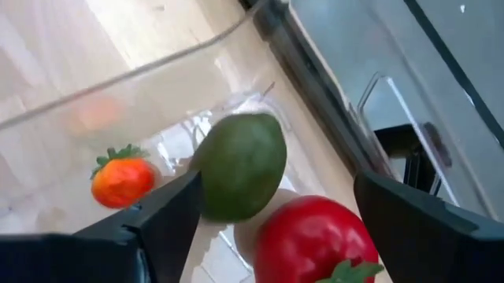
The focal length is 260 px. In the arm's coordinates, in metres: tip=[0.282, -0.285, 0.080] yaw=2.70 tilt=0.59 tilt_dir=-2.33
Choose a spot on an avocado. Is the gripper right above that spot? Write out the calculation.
Avocado: pixel (239, 166)
Going straight down, the gripper lands at: (262, 187)
Gap right in the image ≈ -0.012 m
Gap up in the image ≈ 0.010 m
Image right, in the arm's axes = (cos(yaw), sin(yaw)) = (cos(2.70), sin(2.70)) = (-0.904, 0.427)
Image up, in the arm's axes = (-sin(yaw), cos(yaw)) = (-0.427, -0.904)
Move = gap right * image right + gap up * image up = -0.012 * (-0.904, 0.427) + 0.010 * (-0.427, -0.904) = (0.007, -0.014) m
New position = tip + move = (0.282, -0.285) + (0.007, -0.014) = (0.289, -0.299) m
Length of the move = sqrt(0.007^2 + (-0.014)^2) = 0.016 m
Lined up (within 0.02 m)? 0.016 < 0.02, so yes
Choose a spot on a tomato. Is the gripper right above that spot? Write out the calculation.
Tomato: pixel (310, 240)
Going straight down, the gripper lands at: (262, 187)
Gap right in the image ≈ 0.020 m
Gap up in the image ≈ -0.025 m
Image right, in the arm's axes = (cos(yaw), sin(yaw)) = (cos(2.70), sin(2.70)) = (-0.904, 0.427)
Image up, in the arm's axes = (-sin(yaw), cos(yaw)) = (-0.427, -0.904)
Move = gap right * image right + gap up * image up = 0.020 * (-0.904, 0.427) + (-0.025) * (-0.427, -0.904) = (-0.007, 0.031) m
New position = tip + move = (0.282, -0.285) + (-0.007, 0.031) = (0.275, -0.254) m
Length of the move = sqrt((-0.007)^2 + 0.031^2) = 0.032 m
Lined up (within 0.02 m)? 0.032 >= 0.02, so no
